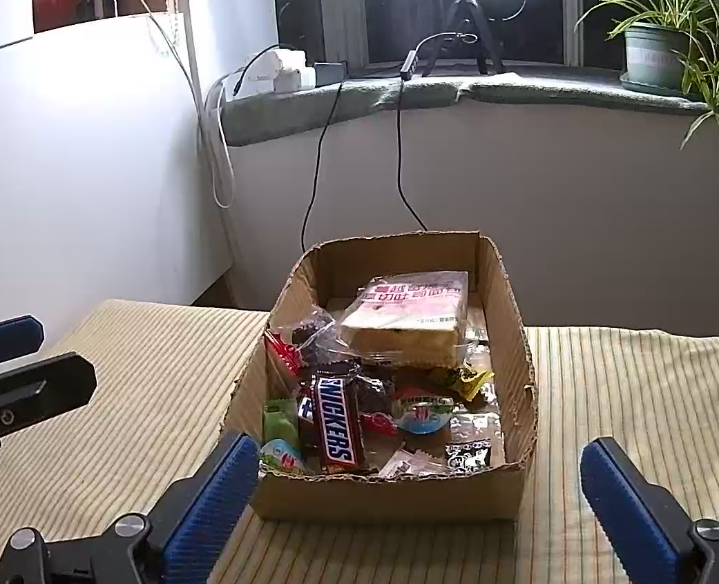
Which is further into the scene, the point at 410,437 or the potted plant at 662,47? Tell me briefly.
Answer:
The potted plant at 662,47 is farther.
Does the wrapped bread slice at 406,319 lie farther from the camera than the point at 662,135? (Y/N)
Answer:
N
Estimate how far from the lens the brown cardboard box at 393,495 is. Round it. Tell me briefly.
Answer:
19 centimeters.
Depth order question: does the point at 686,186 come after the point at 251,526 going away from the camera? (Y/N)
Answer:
Y
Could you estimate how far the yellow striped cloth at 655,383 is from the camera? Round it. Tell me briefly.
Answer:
About 26 centimeters from the camera.
